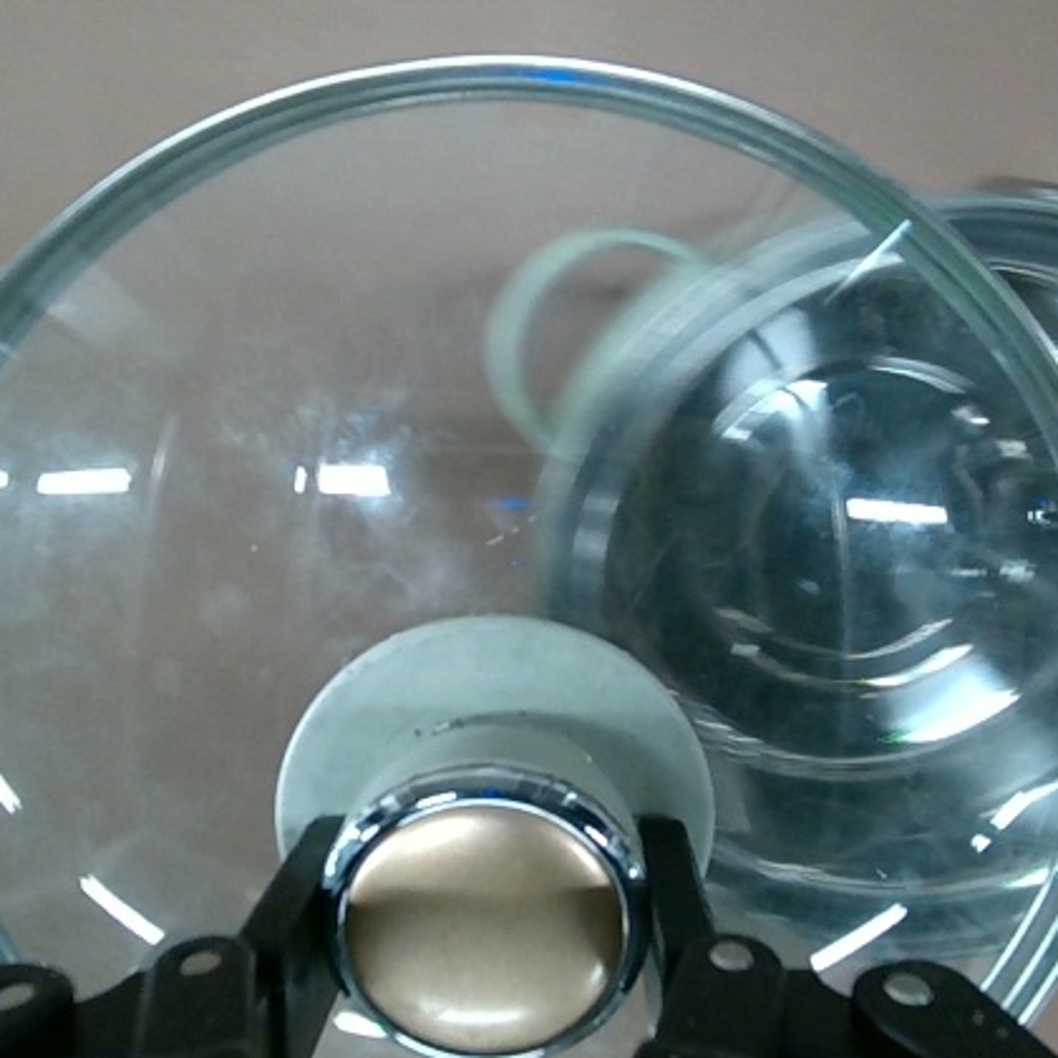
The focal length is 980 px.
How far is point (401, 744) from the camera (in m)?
0.147
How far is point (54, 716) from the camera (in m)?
0.210
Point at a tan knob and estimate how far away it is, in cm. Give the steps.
Position in the image: (482, 925)
Opposite edges: (343, 929), (623, 929)
Size in pixels = 623 - 343 = 280 px
Actual size ≈ 3.7 cm
Depth = focal length * actual size / size in pixels = 980 * 3.7 / 280 = 12.9 cm
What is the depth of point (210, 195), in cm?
16.8
